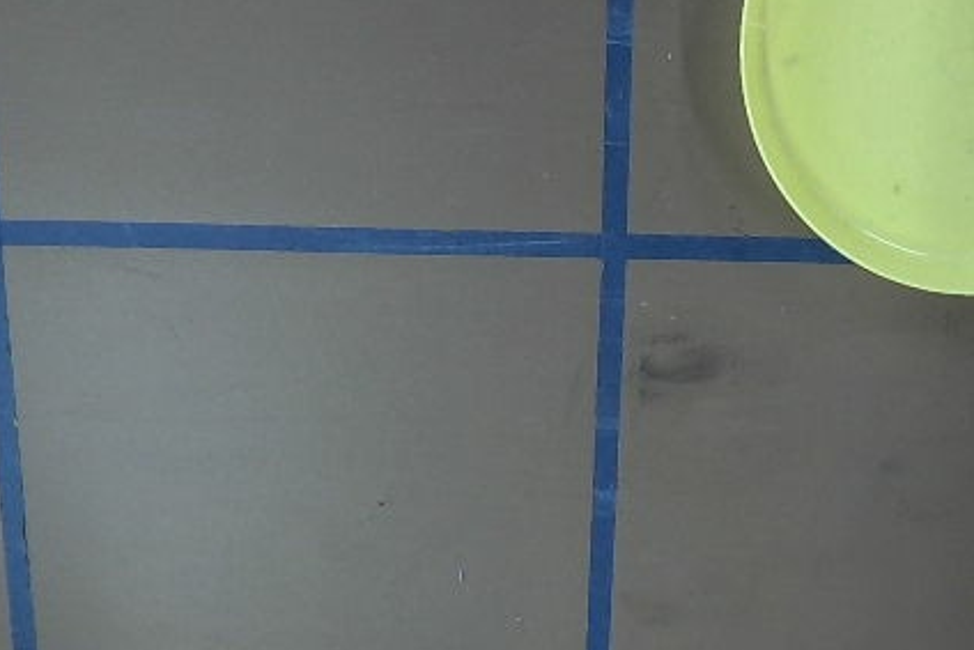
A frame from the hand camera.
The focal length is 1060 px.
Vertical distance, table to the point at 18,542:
0.0 centimeters
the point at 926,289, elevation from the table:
1.8 centimeters
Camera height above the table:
42.1 centimeters
